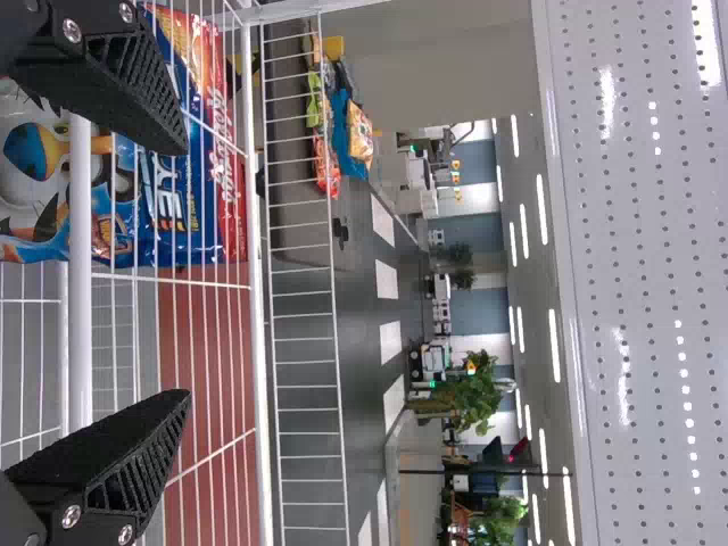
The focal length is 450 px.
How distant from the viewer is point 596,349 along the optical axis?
0.452 meters

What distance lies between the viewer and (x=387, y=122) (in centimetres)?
226.2

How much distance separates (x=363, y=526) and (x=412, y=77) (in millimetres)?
4299

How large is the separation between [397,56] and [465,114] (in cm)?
54.8

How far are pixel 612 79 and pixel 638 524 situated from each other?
447 millimetres

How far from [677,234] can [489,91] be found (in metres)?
1.713

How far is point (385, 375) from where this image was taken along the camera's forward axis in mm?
6113

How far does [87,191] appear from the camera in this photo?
0.296 meters

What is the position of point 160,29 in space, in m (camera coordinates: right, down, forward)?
(-0.213, -0.248, 0.454)

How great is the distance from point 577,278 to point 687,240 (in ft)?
0.361

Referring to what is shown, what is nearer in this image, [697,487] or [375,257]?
[697,487]

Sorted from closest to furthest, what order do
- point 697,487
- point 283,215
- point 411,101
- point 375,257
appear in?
1. point 697,487
2. point 283,215
3. point 411,101
4. point 375,257

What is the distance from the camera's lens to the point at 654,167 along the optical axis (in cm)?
45.0

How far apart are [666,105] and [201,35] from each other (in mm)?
494

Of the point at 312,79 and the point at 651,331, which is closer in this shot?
the point at 651,331

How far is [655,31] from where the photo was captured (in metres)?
0.455

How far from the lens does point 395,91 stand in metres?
1.982

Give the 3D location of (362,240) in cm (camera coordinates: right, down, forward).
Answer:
(-8.2, -36.0, 543.9)

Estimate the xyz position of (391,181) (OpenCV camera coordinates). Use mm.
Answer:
(325, -1271, 6409)

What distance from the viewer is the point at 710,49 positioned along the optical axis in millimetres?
445

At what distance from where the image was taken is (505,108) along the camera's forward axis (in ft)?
6.894

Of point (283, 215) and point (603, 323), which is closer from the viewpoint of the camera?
point (603, 323)

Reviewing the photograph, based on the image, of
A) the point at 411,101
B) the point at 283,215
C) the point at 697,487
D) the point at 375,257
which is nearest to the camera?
the point at 697,487
